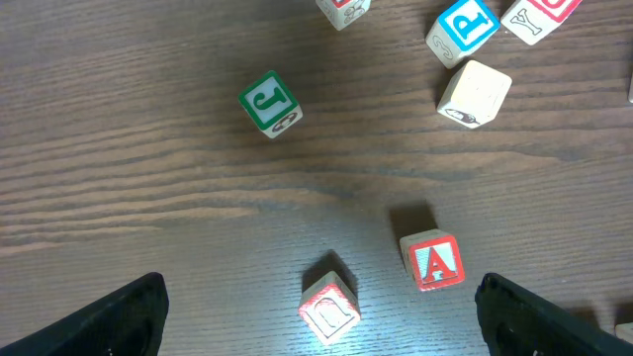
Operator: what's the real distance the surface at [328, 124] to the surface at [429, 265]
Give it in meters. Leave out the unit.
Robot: 0.119
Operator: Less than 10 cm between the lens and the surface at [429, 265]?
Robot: nope
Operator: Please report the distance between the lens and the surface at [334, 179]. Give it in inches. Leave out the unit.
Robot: 9.3
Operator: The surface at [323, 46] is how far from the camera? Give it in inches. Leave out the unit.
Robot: 9.5
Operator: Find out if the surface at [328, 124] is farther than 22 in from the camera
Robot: nope
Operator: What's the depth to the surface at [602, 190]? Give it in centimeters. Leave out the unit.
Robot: 22.6
